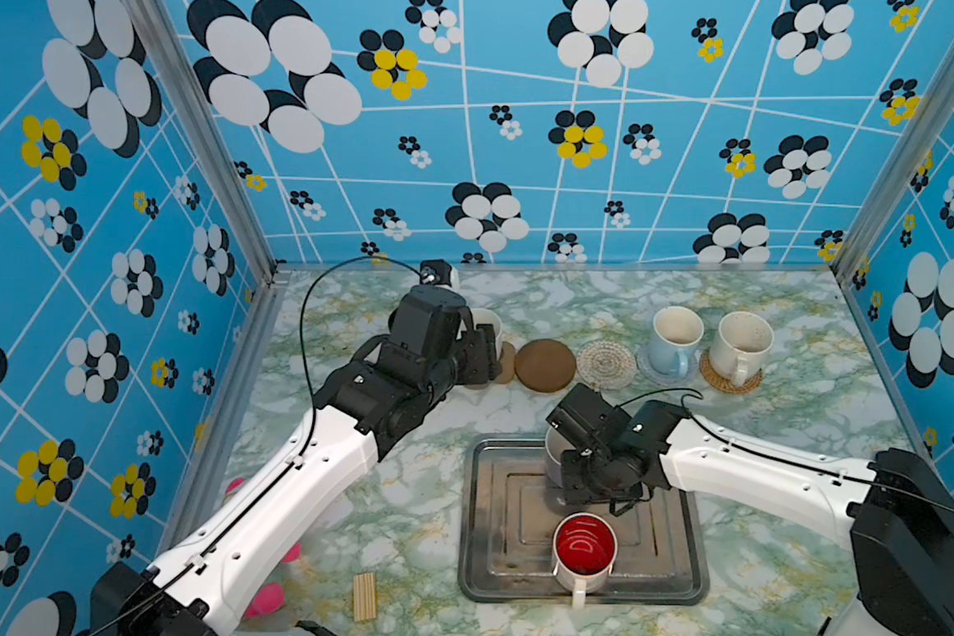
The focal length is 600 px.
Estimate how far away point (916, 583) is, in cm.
43.5
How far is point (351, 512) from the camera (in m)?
0.911
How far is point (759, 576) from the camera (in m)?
0.849
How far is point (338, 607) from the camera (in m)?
0.827
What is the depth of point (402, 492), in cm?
93.4
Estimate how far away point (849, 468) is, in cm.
49.0
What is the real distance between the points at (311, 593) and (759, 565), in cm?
63.2
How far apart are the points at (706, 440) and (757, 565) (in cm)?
40.5
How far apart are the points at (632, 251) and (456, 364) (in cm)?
69.3
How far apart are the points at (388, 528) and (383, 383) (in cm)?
43.5
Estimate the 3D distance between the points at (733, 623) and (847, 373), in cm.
49.7
